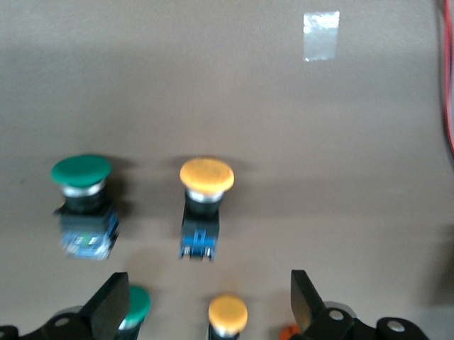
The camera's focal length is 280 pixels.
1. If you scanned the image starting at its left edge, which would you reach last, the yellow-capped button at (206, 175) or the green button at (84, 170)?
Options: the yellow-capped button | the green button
the yellow-capped button
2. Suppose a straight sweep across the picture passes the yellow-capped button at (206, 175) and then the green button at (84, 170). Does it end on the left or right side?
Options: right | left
left
